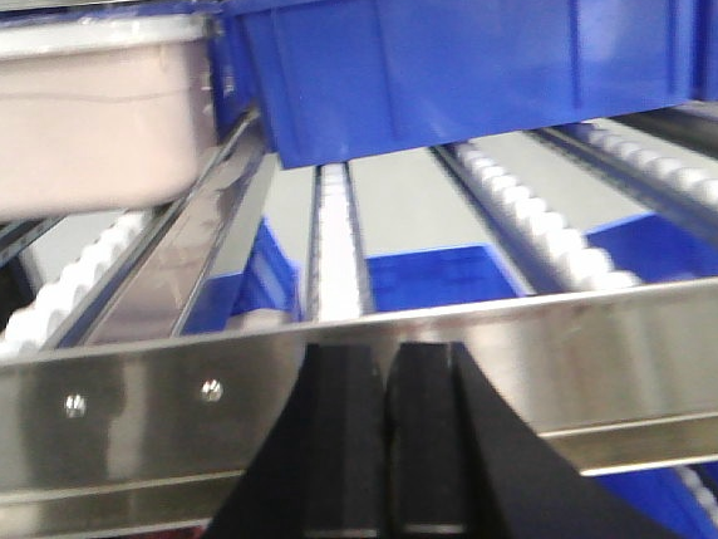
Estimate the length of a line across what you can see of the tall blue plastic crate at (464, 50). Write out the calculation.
Actual span ≈ 43.1 cm
Edges: (258, 84), (692, 13)
Apparent span = √((692 − 258)² + (84 − 13)²) = 440 px
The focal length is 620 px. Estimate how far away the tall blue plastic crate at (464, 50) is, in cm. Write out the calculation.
Depth = focal length × actual span / apparent span = 620 × 43.1 / 440 = 60.7 cm
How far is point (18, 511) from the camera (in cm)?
27.6
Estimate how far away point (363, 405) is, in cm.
9.2
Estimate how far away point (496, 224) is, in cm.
48.7
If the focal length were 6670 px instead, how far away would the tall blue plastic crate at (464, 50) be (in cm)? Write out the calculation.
Depth = focal length × actual span / apparent span = 6670 × 43.1 / 440 = 653.4 cm
